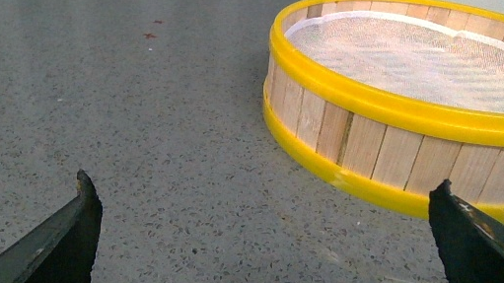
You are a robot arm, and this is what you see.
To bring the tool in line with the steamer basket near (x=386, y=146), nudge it right.
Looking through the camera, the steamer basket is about 20 centimetres away.
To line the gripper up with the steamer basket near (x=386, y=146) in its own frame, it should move 7 centimetres to the right and 4 centimetres down.
